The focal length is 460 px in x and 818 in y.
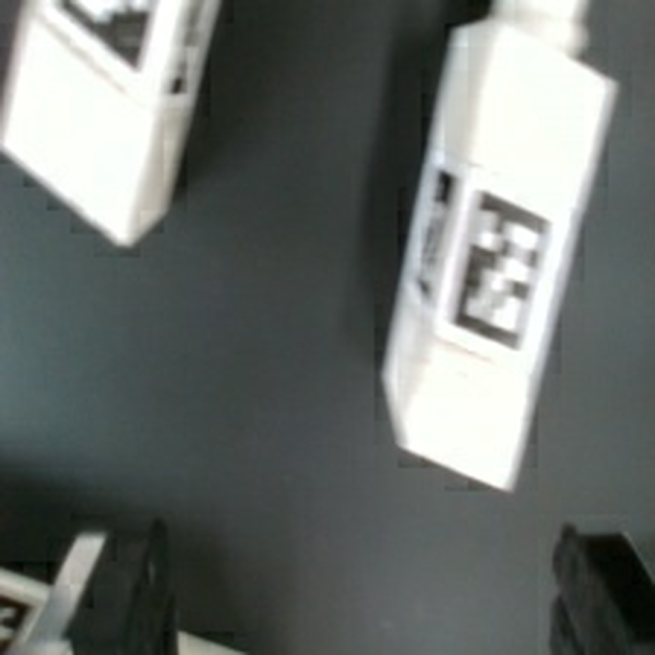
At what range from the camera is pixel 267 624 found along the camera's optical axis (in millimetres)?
162

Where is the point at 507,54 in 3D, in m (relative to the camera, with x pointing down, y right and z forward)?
(-0.035, 0.040, 0.107)

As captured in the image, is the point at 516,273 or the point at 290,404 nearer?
the point at 516,273

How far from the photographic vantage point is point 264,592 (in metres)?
0.159

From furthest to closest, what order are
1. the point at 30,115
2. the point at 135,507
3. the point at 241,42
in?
the point at 135,507 > the point at 241,42 > the point at 30,115

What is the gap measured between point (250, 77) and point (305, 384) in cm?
5.5

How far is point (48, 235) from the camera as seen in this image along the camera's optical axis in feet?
0.444

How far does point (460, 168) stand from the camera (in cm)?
11.3

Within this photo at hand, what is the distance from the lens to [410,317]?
0.133m

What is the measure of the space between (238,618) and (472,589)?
0.082 metres

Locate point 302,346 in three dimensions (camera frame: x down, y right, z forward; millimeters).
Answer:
(4, -9, 146)

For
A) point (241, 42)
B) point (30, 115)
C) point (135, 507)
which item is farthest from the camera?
point (135, 507)

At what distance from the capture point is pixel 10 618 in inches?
5.61

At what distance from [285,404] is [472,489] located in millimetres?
66

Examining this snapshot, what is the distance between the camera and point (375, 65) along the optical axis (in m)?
0.134

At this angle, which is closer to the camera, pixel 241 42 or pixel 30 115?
pixel 30 115

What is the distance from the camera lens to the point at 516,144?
0.110 metres

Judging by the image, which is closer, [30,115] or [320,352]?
[30,115]

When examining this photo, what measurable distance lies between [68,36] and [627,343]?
0.168 m

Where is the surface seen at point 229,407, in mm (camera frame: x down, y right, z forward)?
(15, -33, 148)

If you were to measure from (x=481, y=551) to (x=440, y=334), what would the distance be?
0.222 feet

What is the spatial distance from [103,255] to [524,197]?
117 millimetres

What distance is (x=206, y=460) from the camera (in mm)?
150
